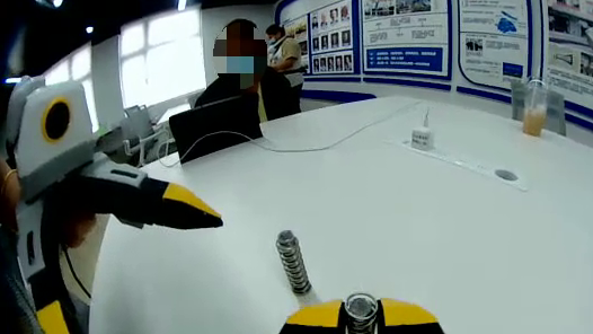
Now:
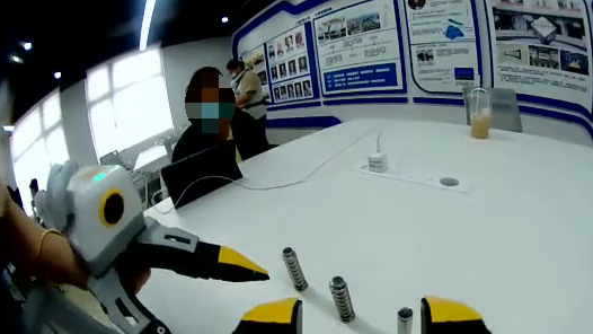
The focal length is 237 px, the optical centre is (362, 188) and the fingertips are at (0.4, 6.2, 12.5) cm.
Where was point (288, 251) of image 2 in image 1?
[287, 236]
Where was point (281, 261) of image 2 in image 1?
[275, 249]
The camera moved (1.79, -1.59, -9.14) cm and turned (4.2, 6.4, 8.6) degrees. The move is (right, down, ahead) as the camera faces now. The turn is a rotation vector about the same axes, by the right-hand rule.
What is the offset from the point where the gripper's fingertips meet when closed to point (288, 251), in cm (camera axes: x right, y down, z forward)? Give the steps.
In image 1: (287, 236)
Lens distortion: too large to triangulate
Depth ≈ 23.8 cm
Right of the camera ≈ -7.9 cm
Down from the camera ≈ 6.6 cm
Offset = (right, down, depth) - fingertips = (-7.9, 6.6, 23.8) - (0.4, 6.2, 12.5) = (-8.3, 0.4, 11.3) cm
Between the fingers? no
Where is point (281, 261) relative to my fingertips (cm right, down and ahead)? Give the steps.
In image 1: (275, 249)
Lens distortion: too large to triangulate
Depth ≈ 30.3 cm
Right of the camera ≈ -11.2 cm
Down from the camera ≈ 10.0 cm
Offset = (right, down, depth) - fingertips = (-11.2, 10.0, 30.3) - (0.4, 6.2, 12.5) = (-11.6, 3.8, 17.8) cm
Between the fingers? no
